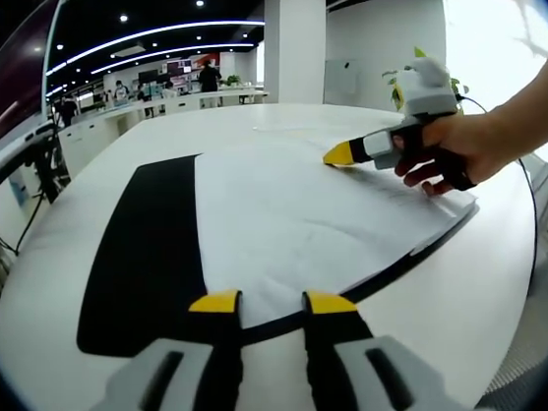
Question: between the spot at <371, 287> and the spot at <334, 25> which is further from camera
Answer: The spot at <334, 25>.

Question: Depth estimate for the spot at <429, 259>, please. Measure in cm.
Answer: ~14.3 centimetres.

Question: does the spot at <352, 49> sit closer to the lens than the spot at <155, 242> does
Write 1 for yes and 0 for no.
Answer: 0

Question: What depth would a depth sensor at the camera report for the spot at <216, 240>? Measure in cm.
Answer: ~16.4 centimetres.

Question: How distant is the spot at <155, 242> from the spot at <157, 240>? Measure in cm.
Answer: ~0.3 centimetres.

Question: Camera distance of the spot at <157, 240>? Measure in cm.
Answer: ~16.3 centimetres.

